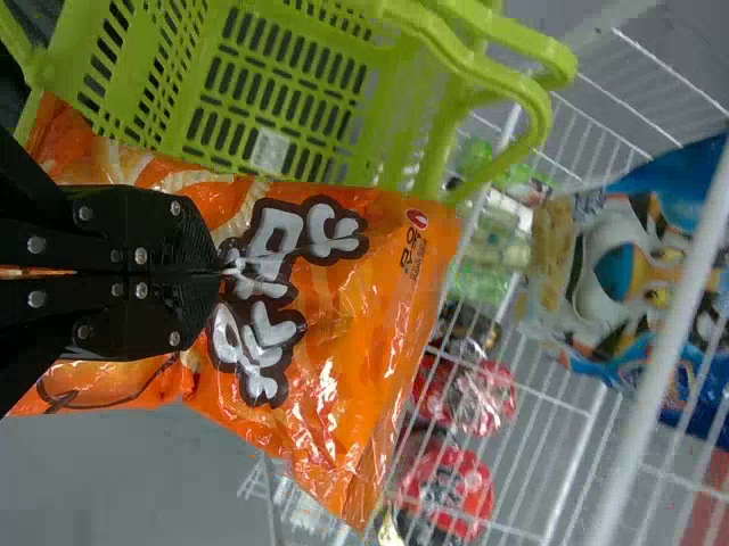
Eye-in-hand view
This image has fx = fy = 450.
Measured from the camera, the point at [519, 307] is 20.0 inches away.
The distance from the point at [603, 269] to the point at [711, 274] is 3.4 inches.
The camera's distance to the point at [482, 510] is greater than its distance to the point at [655, 220] by 7.3 inches.
In camera coordinates, the point at [711, 274] has a depth of 13.9 inches.
The z-distance from the camera to the point at [603, 269] is 16.6 inches.
The image puts the point at [518, 251] at a depth of 30.1 inches.
Straight-line distance, the point at [518, 251] to the point at [482, 510]: 16.0 inches.
